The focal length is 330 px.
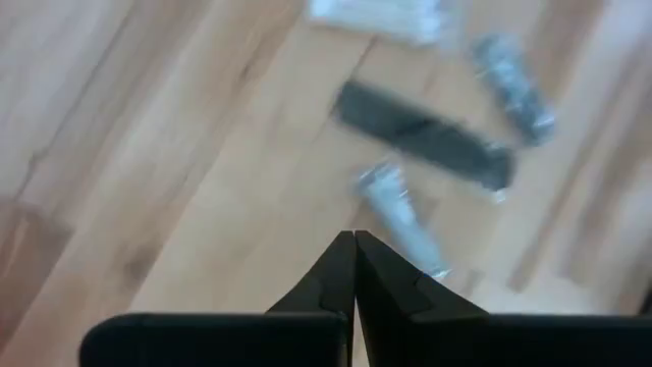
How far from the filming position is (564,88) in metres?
0.226

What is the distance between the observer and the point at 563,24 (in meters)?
0.223

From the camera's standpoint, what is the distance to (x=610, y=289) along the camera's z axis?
0.244m

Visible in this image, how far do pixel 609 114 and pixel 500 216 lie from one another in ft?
0.365

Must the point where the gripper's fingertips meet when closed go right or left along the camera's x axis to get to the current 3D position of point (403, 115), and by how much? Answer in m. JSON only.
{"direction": "right", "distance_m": 0.037}

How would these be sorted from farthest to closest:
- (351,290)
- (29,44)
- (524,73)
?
(524,73) > (29,44) > (351,290)

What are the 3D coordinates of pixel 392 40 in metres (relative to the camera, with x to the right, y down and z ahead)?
(0.040, -0.090, 0.203)

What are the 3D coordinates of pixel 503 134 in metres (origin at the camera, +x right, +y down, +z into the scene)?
(0.118, -0.035, 0.220)

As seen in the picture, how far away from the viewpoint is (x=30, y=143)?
170mm

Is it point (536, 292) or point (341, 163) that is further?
point (536, 292)

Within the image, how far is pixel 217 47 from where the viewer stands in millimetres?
185

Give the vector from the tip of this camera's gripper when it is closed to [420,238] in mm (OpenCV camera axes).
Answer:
(50, 14, 104)

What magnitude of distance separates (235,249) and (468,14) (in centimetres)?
20.7

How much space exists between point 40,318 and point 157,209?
0.084 meters

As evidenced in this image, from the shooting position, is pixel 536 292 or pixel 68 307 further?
pixel 536 292

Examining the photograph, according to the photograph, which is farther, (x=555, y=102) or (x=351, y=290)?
(x=555, y=102)

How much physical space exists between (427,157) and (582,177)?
0.395 ft

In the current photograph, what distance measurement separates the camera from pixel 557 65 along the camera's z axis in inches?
8.82

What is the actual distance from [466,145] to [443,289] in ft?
0.557

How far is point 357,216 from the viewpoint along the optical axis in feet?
0.674

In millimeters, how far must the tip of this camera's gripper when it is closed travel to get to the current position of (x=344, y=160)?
99

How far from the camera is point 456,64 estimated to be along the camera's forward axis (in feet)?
0.693

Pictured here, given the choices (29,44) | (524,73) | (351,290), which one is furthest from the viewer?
(524,73)

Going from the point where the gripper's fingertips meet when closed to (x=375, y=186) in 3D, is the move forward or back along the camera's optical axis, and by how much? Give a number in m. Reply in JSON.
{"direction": "forward", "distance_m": 0.097}

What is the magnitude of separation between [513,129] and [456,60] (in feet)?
0.201

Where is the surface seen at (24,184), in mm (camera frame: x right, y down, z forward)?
(-159, -2, 171)

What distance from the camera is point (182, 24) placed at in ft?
0.593
